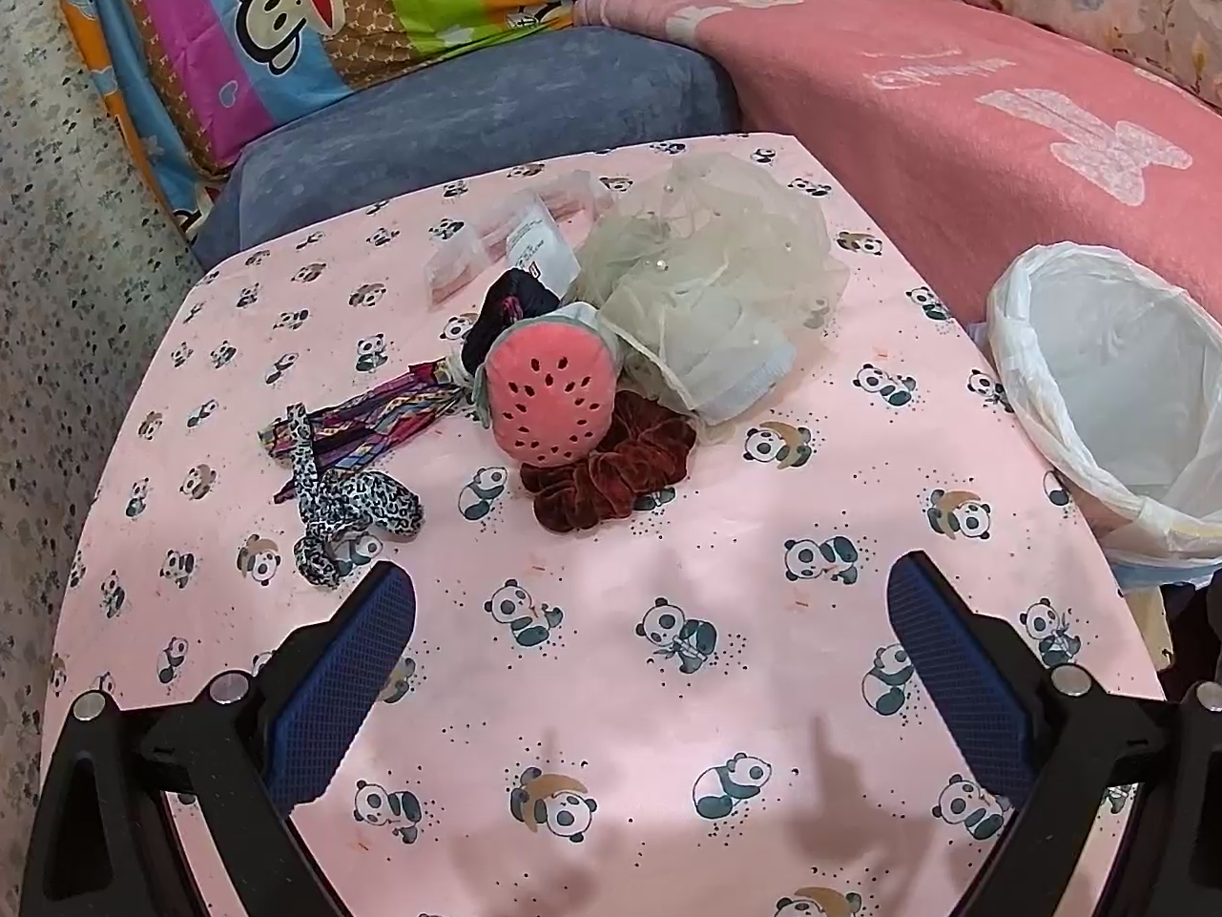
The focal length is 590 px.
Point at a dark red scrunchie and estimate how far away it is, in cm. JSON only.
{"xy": [642, 455], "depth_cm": 27.2}
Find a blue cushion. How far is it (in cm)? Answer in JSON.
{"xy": [573, 90], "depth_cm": 73.4}
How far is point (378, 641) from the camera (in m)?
0.094
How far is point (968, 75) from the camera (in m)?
0.553
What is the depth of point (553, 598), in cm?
25.7
